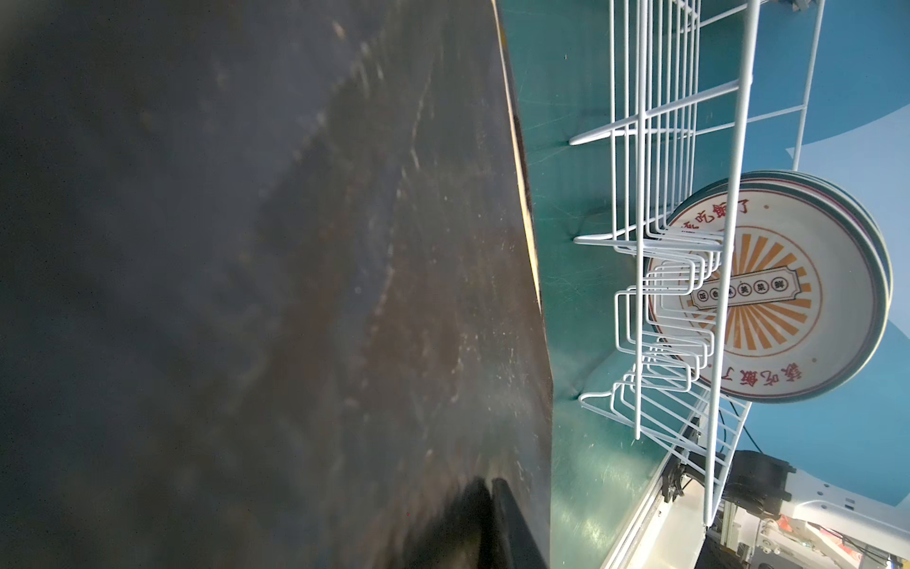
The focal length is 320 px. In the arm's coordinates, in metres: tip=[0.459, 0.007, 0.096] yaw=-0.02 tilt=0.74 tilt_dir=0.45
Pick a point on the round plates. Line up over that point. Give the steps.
Round plates: pixel (788, 295)
Going straight down, the gripper lands at: (445, 499)
Error right in the picture ≈ 0.361 m
Error up in the picture ≈ 0.036 m
Picture right, in the arm's axes = (cos(yaw), sin(yaw)) = (cos(-0.02), sin(-0.02)) = (1.000, -0.020)
Picture up, in the arm's axes = (-sin(yaw), cos(yaw)) = (0.020, 1.000)
Move = error right · picture right + error up · picture up = 0.361 · (1.000, -0.020) + 0.036 · (0.020, 1.000) = (0.362, 0.029) m
Target = tip + move = (0.459, 0.007) + (0.362, 0.029) = (0.821, 0.036) m
Length of the move = √(0.362² + 0.029²) = 0.363 m
Lined up before moving (within 0.02 m)? 0.363 ≥ 0.02, so no
